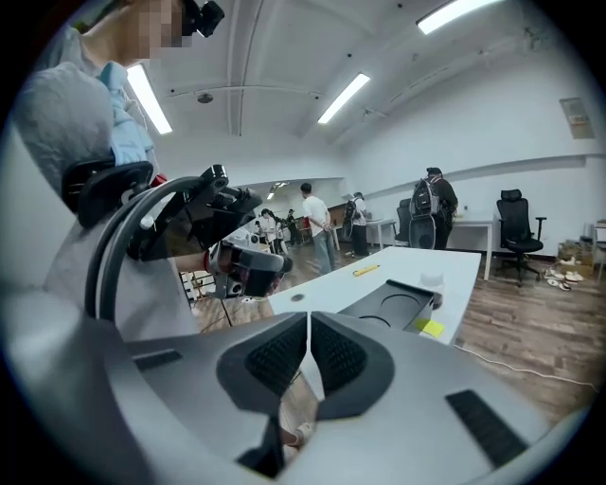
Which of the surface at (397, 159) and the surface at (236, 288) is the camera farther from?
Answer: surface at (397, 159)
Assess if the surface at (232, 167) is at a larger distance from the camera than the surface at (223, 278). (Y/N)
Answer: Y.
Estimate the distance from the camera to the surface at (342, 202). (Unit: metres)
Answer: 4.12
